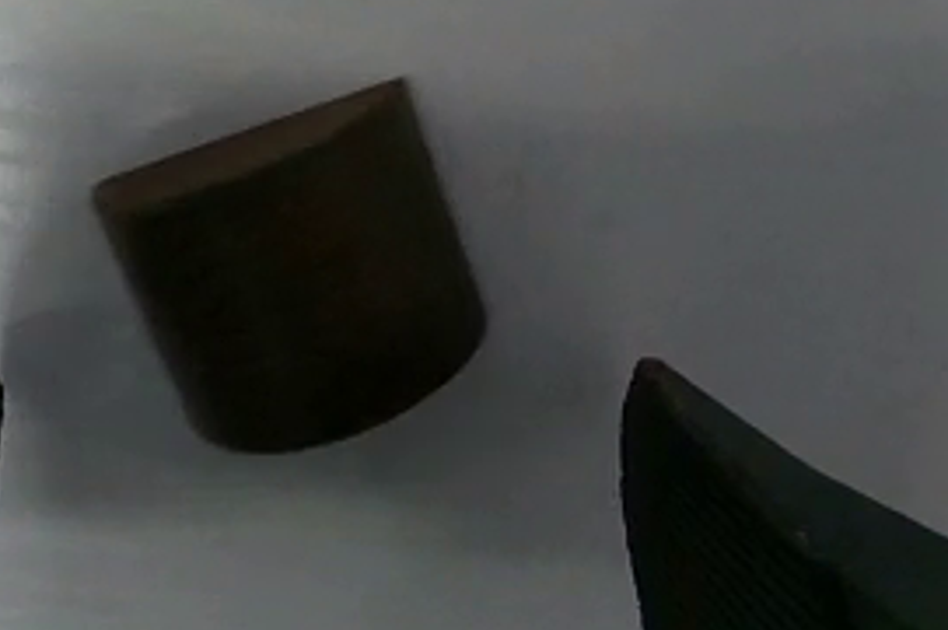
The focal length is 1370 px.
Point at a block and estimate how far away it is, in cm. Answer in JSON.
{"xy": [292, 267], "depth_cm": 13.2}
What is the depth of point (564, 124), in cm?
14.5
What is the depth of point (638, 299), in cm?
15.2
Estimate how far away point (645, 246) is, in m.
0.150
